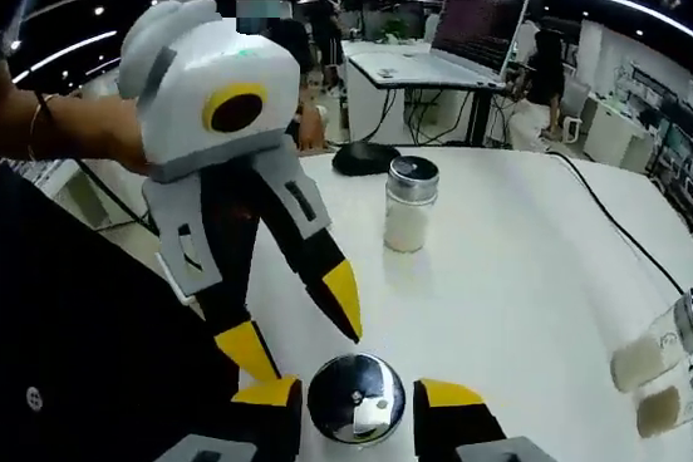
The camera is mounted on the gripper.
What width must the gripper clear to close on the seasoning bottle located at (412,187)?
roughly 1.5 in
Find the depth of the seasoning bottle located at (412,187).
roughly 8.1 in
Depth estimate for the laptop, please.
roughly 16.9 in
